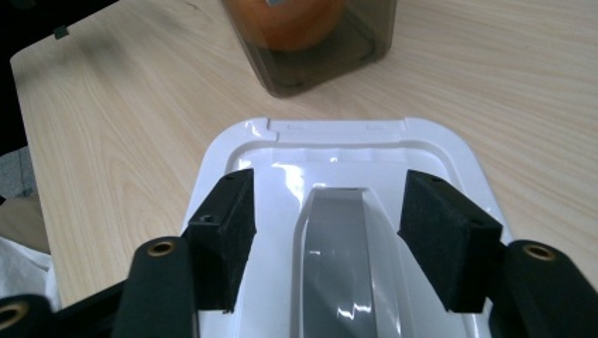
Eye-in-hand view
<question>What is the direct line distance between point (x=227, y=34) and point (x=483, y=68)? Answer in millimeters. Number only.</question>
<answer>285</answer>
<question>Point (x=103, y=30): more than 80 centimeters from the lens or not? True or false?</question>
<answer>False</answer>
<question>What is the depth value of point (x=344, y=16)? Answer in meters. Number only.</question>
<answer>0.232</answer>
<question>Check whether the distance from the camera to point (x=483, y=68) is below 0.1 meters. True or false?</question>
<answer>False</answer>
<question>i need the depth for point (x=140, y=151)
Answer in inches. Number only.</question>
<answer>11.0</answer>
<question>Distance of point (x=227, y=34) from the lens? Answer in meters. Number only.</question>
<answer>0.379</answer>
